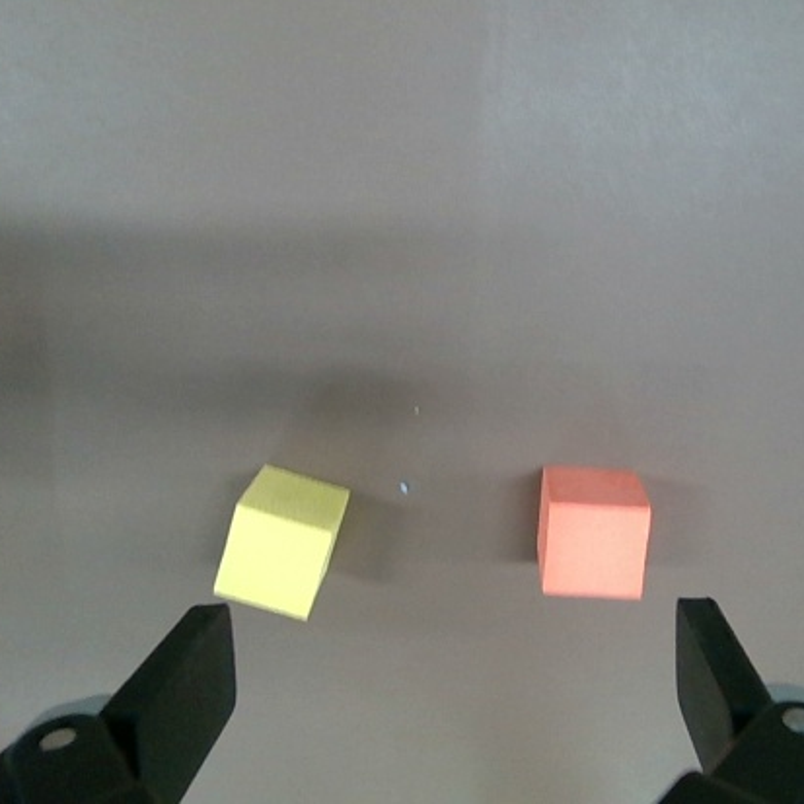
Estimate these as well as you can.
Is the yellow cube at x=287, y=520 less than 500mm from the gripper's fingertips? True or false? true
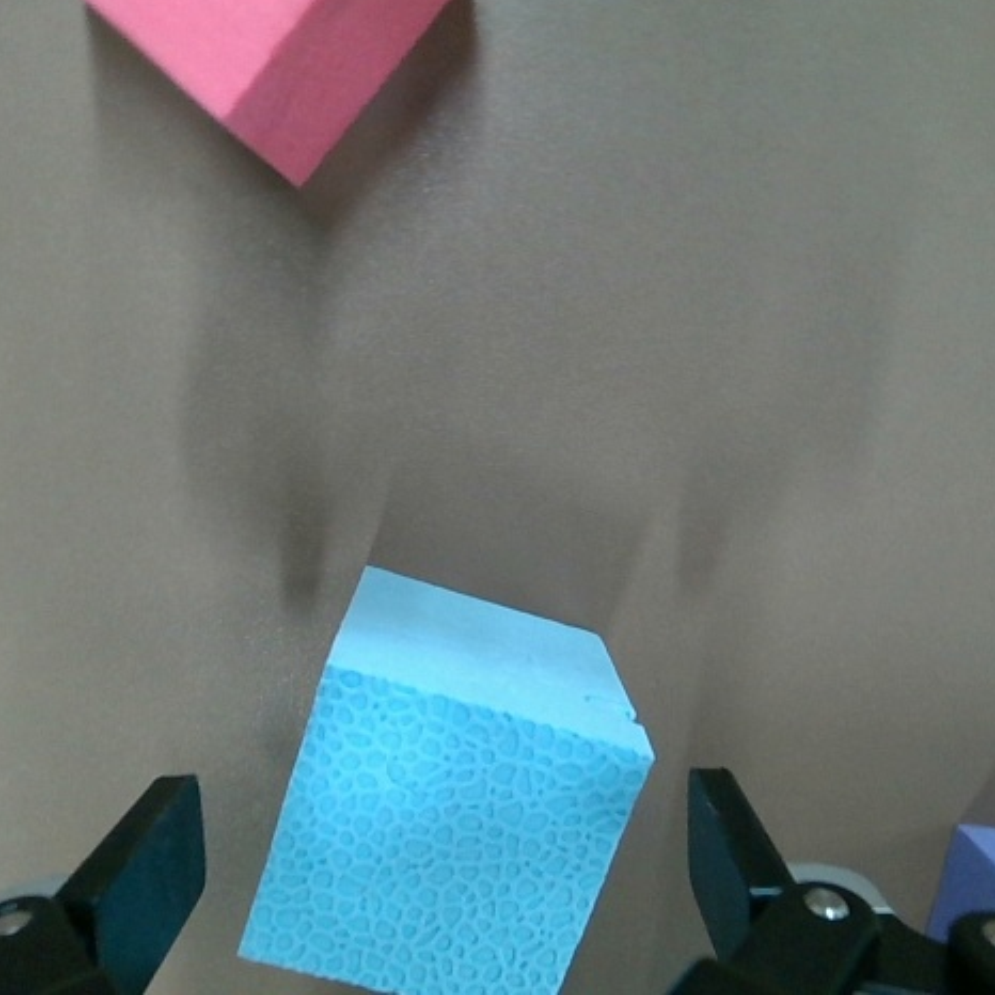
Is the pink block at x=285, y=54 less than 90mm from the gripper's fingertips? True or false? false
